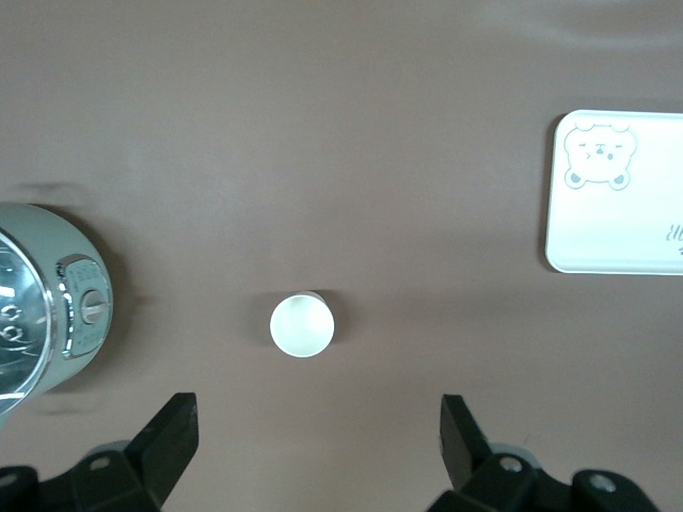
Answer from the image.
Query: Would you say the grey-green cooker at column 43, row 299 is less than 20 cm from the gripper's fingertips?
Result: No
